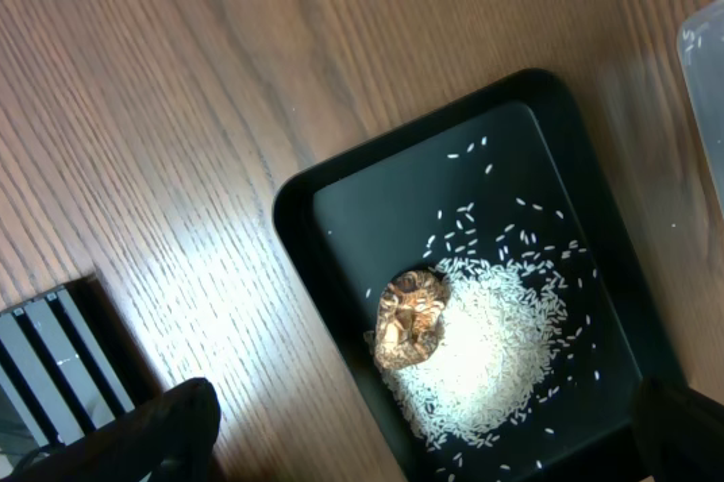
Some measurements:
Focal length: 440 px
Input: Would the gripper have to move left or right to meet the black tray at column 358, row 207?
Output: left
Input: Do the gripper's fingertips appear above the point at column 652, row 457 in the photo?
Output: yes
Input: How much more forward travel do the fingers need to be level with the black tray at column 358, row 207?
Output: 0.195 m
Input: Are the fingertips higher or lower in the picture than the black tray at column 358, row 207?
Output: lower
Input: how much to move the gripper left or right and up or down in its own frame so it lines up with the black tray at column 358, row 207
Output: left: 0.043 m; down: 0.032 m
